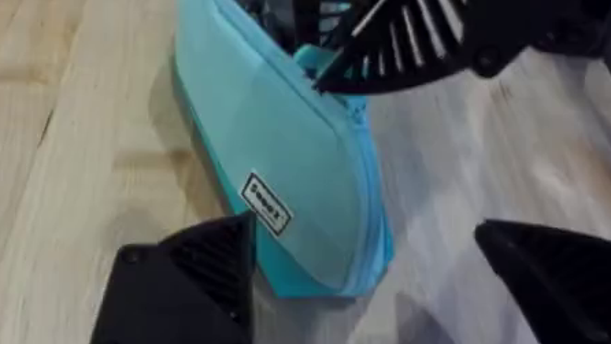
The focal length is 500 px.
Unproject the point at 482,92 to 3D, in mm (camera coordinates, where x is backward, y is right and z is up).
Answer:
(-408, 139, 62)

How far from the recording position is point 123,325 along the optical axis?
126mm

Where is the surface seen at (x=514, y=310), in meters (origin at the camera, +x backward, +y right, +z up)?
(-0.299, 0.120, -0.080)

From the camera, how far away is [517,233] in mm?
189

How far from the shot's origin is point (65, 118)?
0.31 m

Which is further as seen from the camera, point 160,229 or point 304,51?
point 160,229

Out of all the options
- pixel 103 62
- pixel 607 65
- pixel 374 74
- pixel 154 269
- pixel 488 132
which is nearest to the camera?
pixel 154 269

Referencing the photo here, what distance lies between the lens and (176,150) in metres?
0.31

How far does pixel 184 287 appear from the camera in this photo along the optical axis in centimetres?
14.0

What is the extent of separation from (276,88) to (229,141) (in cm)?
4.9

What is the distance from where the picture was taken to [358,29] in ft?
0.56

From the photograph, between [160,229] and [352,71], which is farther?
[160,229]

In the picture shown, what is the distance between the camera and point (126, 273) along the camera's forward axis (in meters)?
0.14

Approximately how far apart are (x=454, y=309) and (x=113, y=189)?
21.0 centimetres

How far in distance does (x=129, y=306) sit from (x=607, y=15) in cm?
49.4

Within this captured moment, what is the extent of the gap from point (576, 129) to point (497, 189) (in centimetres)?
10.4

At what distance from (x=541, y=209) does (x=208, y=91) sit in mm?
235

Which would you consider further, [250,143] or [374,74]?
[250,143]

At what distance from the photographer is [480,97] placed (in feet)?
1.32

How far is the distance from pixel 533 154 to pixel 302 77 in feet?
0.74

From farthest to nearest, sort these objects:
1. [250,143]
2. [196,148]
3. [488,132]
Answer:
1. [488,132]
2. [196,148]
3. [250,143]

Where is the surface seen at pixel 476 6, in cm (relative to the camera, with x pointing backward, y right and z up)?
(-14.1, 4.6, 4.5)

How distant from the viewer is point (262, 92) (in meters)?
0.25
